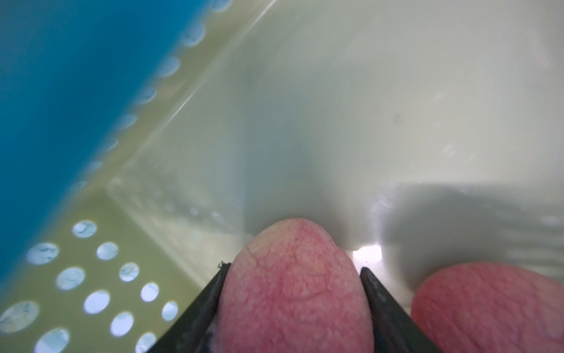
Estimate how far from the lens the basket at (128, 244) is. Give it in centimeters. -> 11.3 centimeters
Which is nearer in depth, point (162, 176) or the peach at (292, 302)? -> the peach at (292, 302)
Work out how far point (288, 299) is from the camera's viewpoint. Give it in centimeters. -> 6.5 centimeters
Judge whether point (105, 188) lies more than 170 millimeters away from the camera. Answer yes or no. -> no
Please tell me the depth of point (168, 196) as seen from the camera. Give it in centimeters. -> 11.5 centimeters
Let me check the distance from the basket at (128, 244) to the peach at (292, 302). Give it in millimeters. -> 105 millimeters
